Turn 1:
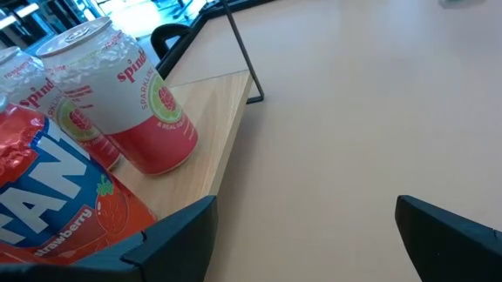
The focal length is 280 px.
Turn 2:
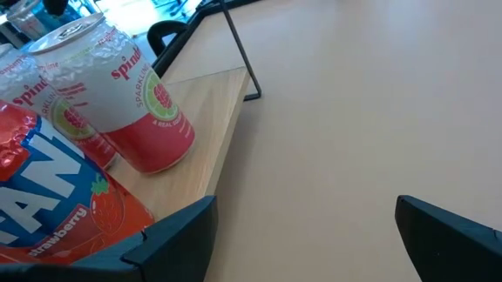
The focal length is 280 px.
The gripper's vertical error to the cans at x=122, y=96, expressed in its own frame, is 3.0 centimetres up.
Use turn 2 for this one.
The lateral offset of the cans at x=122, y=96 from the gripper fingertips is 12.6 centimetres to the left.
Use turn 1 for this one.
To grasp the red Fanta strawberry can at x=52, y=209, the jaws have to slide left.
